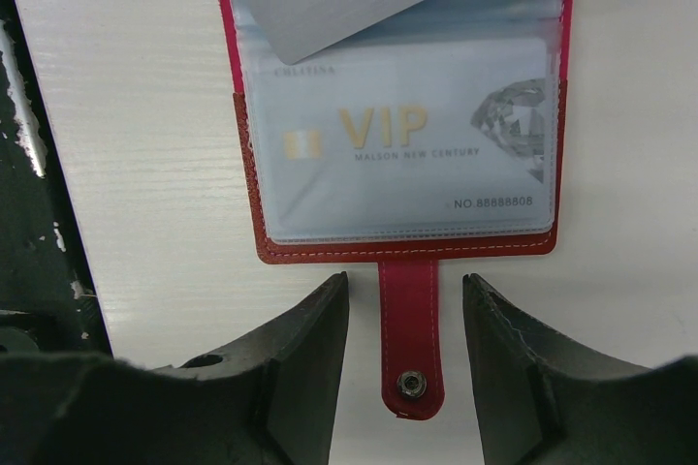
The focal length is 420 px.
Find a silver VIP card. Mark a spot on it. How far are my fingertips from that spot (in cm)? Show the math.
Where the fingertips would meet: at (404, 281), depth: about 15.0 cm
Silver VIP card: at (403, 125), depth: about 12.7 cm
Ahead = object depth - fingertip depth = 12.7 - 15.0 = -2.3 cm
Right of the fingertips: about 0.0 cm
Down from the fingertips: about -5.0 cm
Straight-line distance = sqrt(ahead^2 + right^2 + down^2) = sqrt((-2.3)^2 + 0.0^2 + (-5.0)^2) = 5.5 cm
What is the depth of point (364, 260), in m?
0.142
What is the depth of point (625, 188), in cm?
14.3
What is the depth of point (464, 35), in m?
0.121
